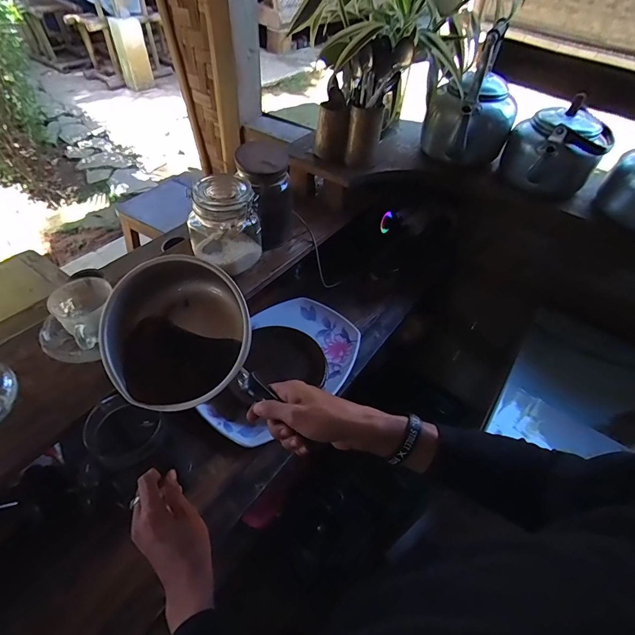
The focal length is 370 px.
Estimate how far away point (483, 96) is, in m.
0.69
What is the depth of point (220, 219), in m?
0.59
